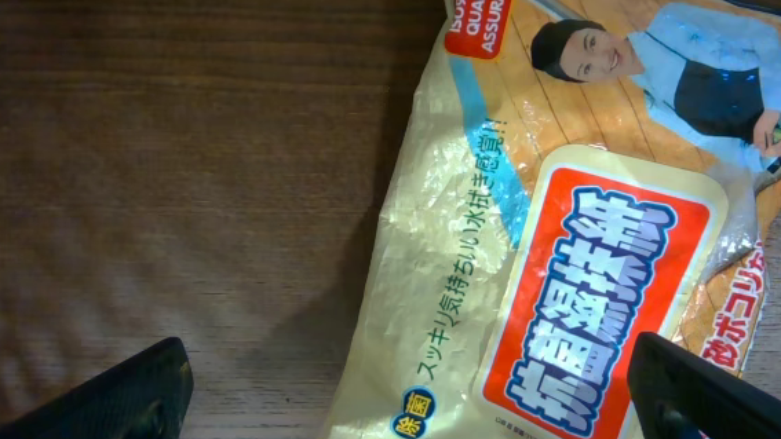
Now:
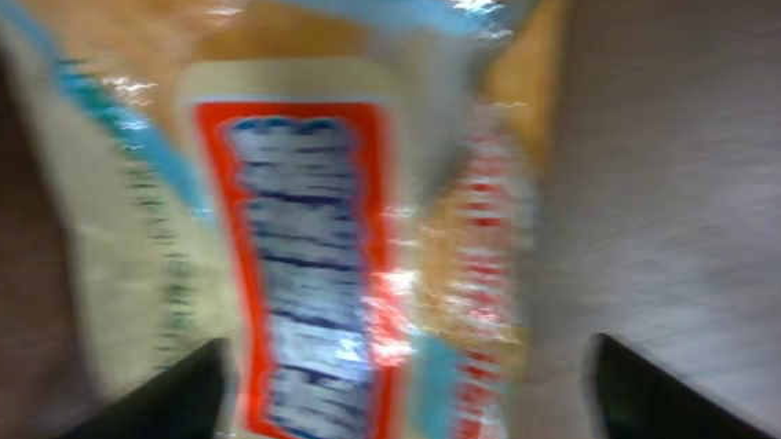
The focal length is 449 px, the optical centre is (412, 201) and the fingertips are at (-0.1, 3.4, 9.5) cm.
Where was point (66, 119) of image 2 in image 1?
[450, 148]
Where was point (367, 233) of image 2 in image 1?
[651, 282]
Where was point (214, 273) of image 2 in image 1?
[489, 276]
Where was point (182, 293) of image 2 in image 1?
[458, 284]
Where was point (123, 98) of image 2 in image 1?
[509, 149]
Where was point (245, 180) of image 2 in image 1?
[570, 224]
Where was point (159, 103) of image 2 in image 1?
[533, 159]
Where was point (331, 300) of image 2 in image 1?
[600, 321]
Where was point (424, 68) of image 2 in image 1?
[743, 192]
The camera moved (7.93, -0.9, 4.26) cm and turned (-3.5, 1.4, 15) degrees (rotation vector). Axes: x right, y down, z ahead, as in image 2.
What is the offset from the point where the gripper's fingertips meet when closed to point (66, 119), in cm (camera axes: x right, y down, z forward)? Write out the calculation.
In image 1: (450, 148)
Lens distortion: small
Without the rotation = (450, 148) rotated by (3.5, -1.4, -15) degrees = (421, 114)
Shift in x = 421 - 66 = 355 px
Pixels from centre = 421 - 412 = 9 px
Depth = (focal length * move right - pixels from centre * move ahead) / shift = (449 * 7.93 - 9 * 4.26) / 355 = (3560.57 - 38.34) / 355 = 3522.23 / 355 = 9.9 cm
Right of the camera ~ -7.8 cm
Down from the camera ~ -1.9 cm
From the fingertips = (right, down, depth) - fingertips = (-7.8, -1.9, 9.9) - (-0.1, 3.4, 9.5) = (-7.7, -5.3, 0.4) cm
If I closed now, would that point be between the fingertips? no
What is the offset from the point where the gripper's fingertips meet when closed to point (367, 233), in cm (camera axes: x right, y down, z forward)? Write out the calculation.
In image 1: (651, 282)
Lens distortion: small
Without the rotation = (651, 282) rotated by (3.5, -1.4, -15) degrees = (645, 192)
Shift in x = 645 - 367 = 278 px
Pixels from centre = 645 - 412 = 233 px
Depth = (focal length * move right - pixels from centre * move ahead) / shift = (449 * 7.93 - 233 * 4.26) / 278 = (3560.57 - 992.58) / 278 = 2567.99 / 278 = 9.2 cm
Right of the camera = (x - centre x) * depth / focal length = (367 - 412) * 9.2 / 449 = -0.9 cm
Down from the camera = (y - centre y) * depth / focal length = (233 - 201) * 9.2 / 449 = 0.7 cm
From the fingertips = (right, down, depth) - fingertips = (-0.9, 0.7, 9.2) - (-0.1, 3.4, 9.5) = (-0.8, -2.7, -0.3) cm
If I closed now, would that point be between the fingertips? no
